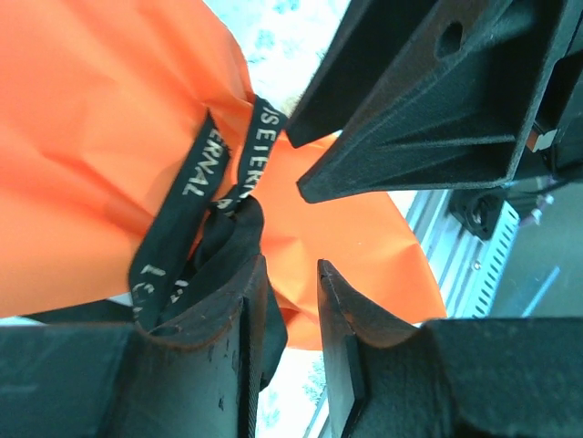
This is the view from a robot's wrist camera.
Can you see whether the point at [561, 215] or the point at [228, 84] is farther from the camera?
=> The point at [561, 215] is deeper.
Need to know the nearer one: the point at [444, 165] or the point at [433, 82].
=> The point at [433, 82] sits closer.
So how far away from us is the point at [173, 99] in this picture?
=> I'd say 19.5 centimeters.
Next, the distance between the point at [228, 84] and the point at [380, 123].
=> 11.9 centimeters or so.
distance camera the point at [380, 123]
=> Estimated at 11.8 centimeters.
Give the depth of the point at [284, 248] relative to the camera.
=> Looks like 21.4 centimeters.
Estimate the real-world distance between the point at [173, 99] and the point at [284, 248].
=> That's roughly 10.5 centimeters.
